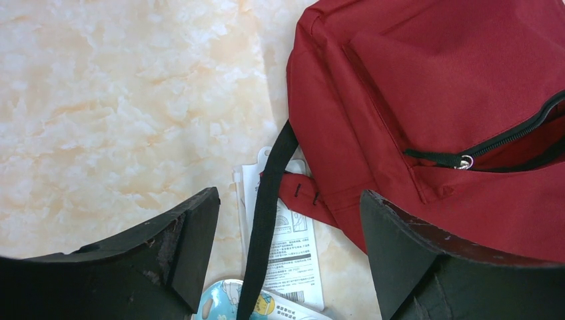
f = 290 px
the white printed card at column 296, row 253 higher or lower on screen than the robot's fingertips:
Lower.
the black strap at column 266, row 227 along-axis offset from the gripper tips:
0.061 metres.
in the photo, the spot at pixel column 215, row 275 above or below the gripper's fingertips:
Below.
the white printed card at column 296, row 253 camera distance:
0.324 metres.
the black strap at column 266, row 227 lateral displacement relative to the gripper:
Left 0.022 metres.
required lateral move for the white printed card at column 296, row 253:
Right.
